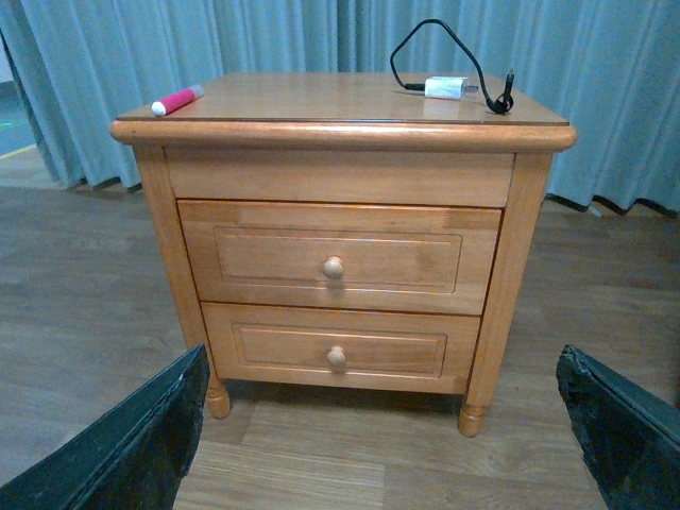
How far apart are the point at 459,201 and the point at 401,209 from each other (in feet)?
0.208

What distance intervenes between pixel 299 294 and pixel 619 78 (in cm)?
112.8

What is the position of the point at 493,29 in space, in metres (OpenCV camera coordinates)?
(0.420, -0.634, 1.150)

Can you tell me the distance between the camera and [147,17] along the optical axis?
126.2cm

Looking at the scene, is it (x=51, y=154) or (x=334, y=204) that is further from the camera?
(x=51, y=154)

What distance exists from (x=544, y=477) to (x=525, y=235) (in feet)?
1.253

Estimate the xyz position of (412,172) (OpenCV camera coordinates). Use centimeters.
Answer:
(7.6, -9.3, 44.7)

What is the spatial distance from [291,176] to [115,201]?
1.260 m

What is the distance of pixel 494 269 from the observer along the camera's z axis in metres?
0.495

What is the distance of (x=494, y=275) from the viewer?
1.639ft

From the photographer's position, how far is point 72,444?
6.7cm

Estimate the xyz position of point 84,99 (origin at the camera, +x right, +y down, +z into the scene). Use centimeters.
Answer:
(-88.0, -55.3, 143.9)

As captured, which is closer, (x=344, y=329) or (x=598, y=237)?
(x=344, y=329)

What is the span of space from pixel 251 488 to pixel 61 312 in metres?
0.654

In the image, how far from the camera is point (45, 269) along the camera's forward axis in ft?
3.651

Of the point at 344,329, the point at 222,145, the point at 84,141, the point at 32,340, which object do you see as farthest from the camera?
the point at 84,141

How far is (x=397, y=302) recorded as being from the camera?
0.534 m

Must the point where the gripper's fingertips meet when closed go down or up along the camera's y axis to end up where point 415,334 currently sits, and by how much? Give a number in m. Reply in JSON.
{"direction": "down", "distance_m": 0.075}

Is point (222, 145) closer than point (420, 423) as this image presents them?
Yes

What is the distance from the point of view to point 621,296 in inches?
38.12

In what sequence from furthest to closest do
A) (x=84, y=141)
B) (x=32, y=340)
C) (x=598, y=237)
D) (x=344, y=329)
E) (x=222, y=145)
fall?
(x=84, y=141) → (x=598, y=237) → (x=32, y=340) → (x=344, y=329) → (x=222, y=145)

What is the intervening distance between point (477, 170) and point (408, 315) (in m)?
0.202

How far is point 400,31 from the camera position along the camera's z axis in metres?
1.220

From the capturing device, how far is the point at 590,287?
100.1 centimetres

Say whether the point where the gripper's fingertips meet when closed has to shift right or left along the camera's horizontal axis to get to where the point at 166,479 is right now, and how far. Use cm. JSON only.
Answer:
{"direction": "left", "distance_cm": 4.1}

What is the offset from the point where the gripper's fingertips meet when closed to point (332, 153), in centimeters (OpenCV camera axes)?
(-1.7, -13.5, 34.5)

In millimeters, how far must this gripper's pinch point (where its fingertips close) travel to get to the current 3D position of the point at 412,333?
473
